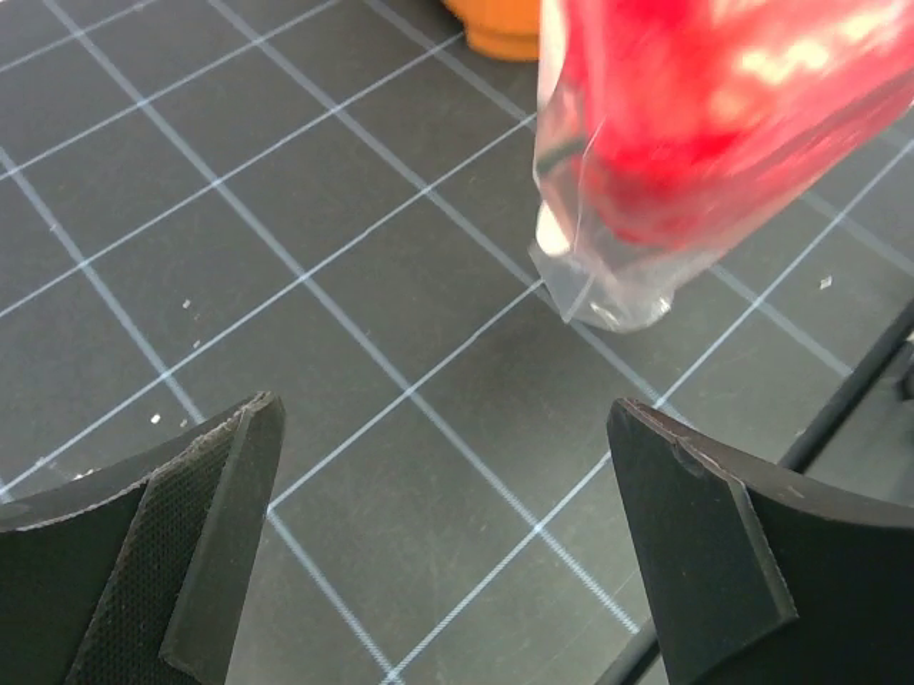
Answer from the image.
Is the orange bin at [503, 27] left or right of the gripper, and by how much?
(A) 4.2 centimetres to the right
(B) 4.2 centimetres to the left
A

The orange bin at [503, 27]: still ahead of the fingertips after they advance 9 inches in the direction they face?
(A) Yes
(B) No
A

